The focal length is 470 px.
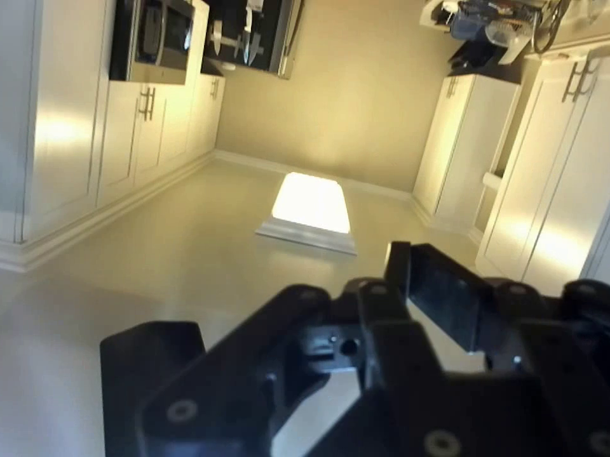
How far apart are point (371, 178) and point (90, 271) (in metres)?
2.94

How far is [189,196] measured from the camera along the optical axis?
9.108 feet

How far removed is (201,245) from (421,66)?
2.73 metres

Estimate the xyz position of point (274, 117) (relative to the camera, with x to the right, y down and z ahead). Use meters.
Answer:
(-0.256, -0.964, 4.050)

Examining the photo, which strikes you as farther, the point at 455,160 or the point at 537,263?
the point at 455,160

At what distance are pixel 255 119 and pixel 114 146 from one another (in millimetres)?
2119

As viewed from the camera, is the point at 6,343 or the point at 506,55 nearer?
the point at 6,343

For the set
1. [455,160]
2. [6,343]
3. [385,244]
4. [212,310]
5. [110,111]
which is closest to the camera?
[6,343]

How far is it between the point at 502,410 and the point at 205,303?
60.47 inches

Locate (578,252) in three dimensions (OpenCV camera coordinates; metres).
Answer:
(0.943, 0.082, 1.559)

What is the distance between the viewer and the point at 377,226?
3.04 meters

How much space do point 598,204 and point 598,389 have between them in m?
1.70

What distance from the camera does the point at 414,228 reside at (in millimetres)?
3174

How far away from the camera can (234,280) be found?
1.79 metres

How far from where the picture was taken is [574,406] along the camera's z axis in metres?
0.07

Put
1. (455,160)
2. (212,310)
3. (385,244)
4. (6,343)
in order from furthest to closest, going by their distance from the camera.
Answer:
(455,160) > (385,244) > (212,310) > (6,343)

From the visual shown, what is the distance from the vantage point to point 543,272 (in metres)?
1.75

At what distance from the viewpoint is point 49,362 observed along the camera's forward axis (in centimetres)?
111.3

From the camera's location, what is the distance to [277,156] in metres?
4.14

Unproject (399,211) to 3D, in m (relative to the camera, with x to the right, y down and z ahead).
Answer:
(0.735, -0.131, 3.586)

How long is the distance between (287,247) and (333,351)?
7.107 ft

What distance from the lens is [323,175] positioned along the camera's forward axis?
4166mm

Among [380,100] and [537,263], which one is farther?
[380,100]
